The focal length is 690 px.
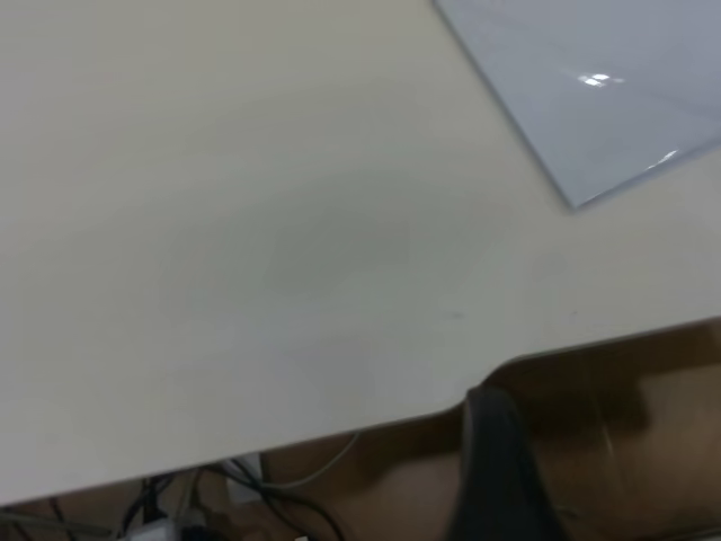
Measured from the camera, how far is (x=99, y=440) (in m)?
0.45

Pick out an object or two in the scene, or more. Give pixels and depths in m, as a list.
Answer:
- bag (598, 80): 0.521 m

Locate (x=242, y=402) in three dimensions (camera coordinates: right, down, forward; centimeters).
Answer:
(-8.3, 8.3, 45.9)

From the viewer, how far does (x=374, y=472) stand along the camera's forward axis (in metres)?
1.26

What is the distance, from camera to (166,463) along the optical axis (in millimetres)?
449

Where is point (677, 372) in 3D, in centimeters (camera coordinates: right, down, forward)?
(57.3, 17.4, 129.0)

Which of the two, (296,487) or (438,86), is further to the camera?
(296,487)

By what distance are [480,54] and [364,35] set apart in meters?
0.09

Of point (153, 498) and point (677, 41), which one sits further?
point (153, 498)

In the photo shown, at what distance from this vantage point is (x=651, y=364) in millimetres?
1294

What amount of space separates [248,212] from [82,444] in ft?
0.62

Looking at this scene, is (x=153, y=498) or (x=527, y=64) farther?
(x=153, y=498)

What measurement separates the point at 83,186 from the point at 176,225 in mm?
75

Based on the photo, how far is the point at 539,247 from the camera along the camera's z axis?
485 millimetres

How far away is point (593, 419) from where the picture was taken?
1269 mm

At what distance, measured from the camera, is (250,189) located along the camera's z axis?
50.2 centimetres

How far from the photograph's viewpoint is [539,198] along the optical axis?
1.626 ft

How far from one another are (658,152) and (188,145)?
34.2 centimetres
